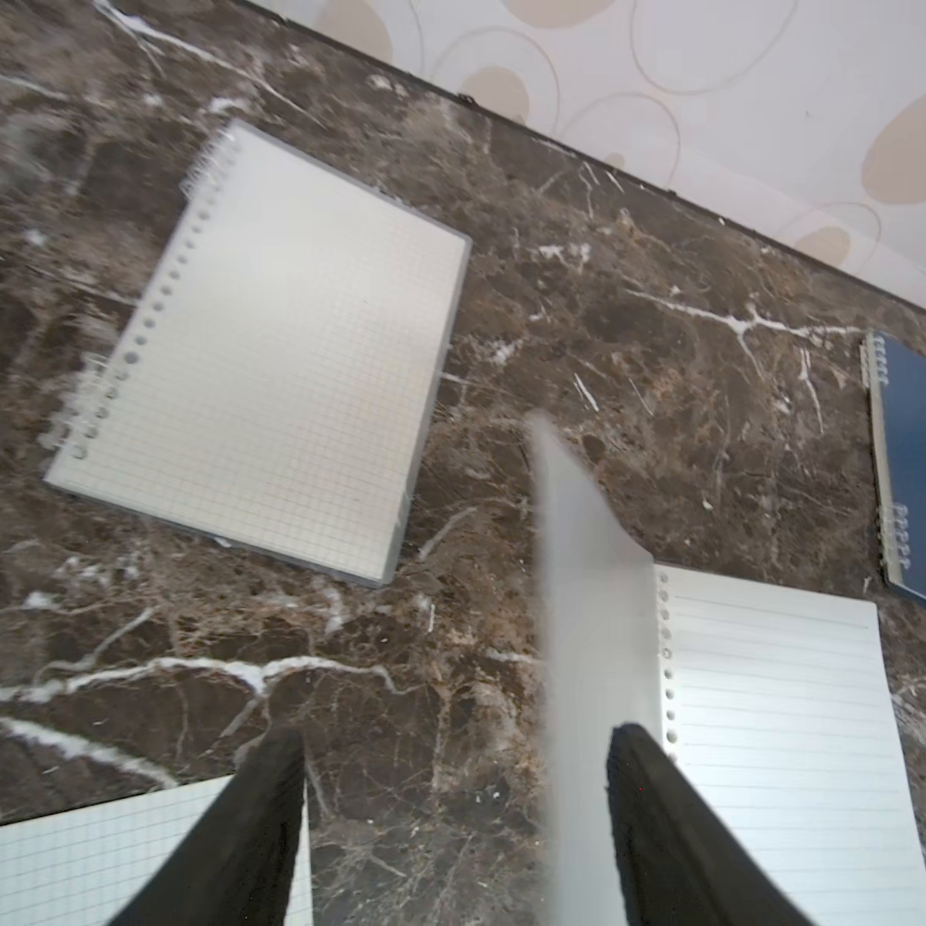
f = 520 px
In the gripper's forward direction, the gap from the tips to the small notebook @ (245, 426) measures 7 inches.
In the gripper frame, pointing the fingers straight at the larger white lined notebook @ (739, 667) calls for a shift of 7 inches right and 6 inches down.
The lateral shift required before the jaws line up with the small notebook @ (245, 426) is 4 inches left.
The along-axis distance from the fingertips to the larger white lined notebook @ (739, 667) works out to 6 inches.
